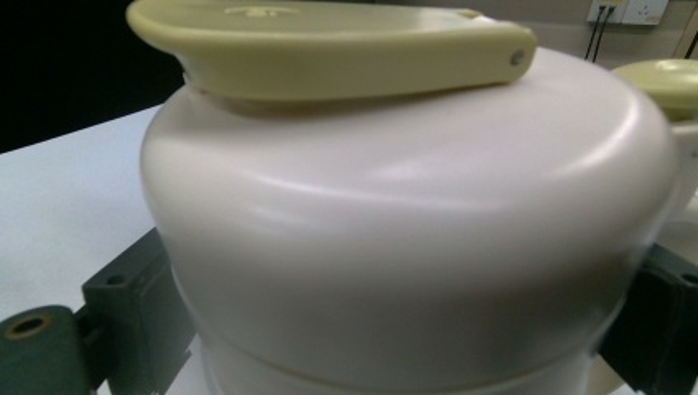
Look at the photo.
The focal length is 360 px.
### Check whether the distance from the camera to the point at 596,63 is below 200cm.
Yes.

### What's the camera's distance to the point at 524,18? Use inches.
44.8in.

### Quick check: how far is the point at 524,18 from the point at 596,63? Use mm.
260mm.

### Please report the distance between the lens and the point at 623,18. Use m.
0.976m.

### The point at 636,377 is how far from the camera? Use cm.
6.6cm.

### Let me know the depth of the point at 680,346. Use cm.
5.9cm.

